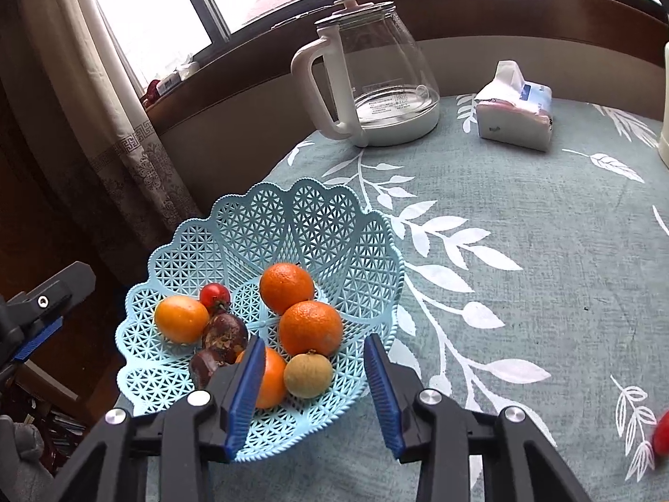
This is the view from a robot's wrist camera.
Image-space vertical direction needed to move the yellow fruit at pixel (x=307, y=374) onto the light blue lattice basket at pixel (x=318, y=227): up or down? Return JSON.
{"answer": "up"}

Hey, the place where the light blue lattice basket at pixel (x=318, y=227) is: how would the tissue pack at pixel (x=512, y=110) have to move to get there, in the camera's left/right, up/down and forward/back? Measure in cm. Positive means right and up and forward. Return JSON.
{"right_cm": -21.8, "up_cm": -14.2, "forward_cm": 0.6}

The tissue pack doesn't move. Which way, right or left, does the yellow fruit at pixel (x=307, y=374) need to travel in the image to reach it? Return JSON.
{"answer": "right"}

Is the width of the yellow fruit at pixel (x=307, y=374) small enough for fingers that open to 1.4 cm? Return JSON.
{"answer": false}

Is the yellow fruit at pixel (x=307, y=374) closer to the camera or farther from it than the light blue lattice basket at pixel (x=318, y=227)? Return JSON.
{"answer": "closer"}

